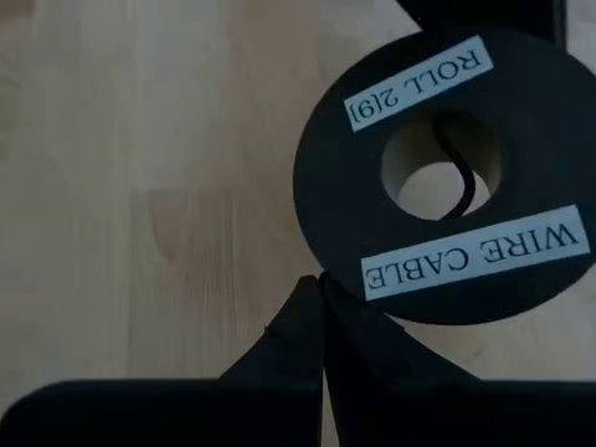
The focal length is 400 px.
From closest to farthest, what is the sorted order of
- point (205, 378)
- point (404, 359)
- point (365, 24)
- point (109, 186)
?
point (404, 359), point (205, 378), point (109, 186), point (365, 24)

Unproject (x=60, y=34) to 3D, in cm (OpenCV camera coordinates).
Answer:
(-10.5, -8.3, 17.3)

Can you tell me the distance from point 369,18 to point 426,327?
172 mm

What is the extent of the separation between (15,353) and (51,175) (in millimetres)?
62

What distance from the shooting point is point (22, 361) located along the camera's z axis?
0.112 m

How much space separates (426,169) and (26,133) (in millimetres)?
162

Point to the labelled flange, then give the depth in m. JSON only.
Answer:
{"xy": [340, 270], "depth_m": 0.096}

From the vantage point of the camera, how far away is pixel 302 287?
0.322 ft

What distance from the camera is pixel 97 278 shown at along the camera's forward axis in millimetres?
128

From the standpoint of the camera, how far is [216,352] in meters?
0.126

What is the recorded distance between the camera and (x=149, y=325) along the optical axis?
0.125 meters

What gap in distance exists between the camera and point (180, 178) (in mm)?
153

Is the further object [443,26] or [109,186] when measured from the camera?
[109,186]

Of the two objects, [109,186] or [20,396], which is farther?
[109,186]

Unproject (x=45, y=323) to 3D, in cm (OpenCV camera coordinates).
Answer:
(-7.6, 3.0, 11.8)

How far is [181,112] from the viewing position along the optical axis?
6.59 inches

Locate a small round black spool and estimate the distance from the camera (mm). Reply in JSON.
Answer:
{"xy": [528, 137], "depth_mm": 88}

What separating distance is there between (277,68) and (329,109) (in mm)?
96

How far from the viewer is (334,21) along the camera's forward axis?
0.718 ft
